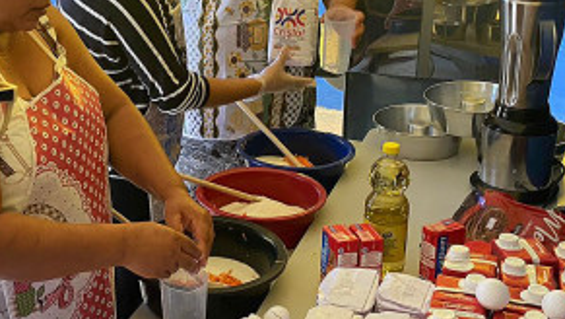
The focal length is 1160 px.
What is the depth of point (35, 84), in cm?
185.7
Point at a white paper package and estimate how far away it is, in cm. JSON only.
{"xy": [296, 14], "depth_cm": 255.7}
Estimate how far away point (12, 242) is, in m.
1.667
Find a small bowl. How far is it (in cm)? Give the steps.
Pixel: (243, 251)
Endpoints: (160, 316), (278, 238)
Size in pixels = √((278 - 160)² + (316 - 238)²) = 141 px
True size ≈ 23.4 cm
Depth = focal length · true size / size in pixels = 1160 · 23.4 / 141 = 192.5 cm
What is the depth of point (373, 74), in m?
3.055
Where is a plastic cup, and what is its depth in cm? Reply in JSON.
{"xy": [185, 314], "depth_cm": 172.4}
